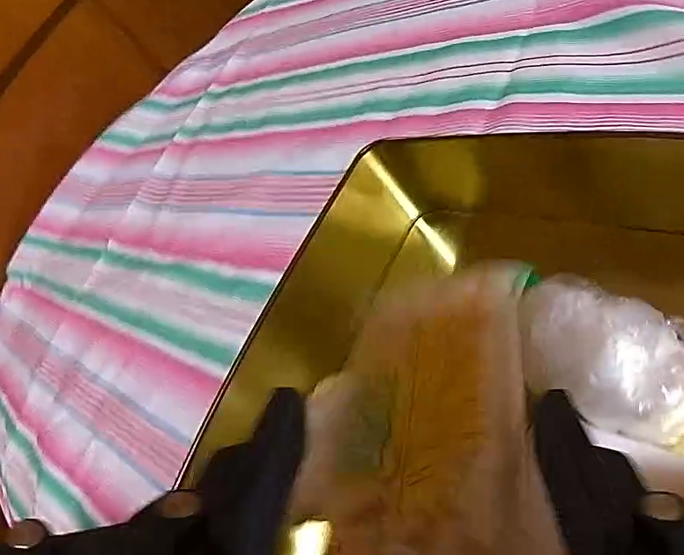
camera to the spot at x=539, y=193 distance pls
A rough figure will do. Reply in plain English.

It's about 0.20 m away.

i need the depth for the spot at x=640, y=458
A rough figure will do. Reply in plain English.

It's roughly 0.13 m from the lens.

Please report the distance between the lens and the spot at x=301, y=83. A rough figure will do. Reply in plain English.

0.40 m from the camera.

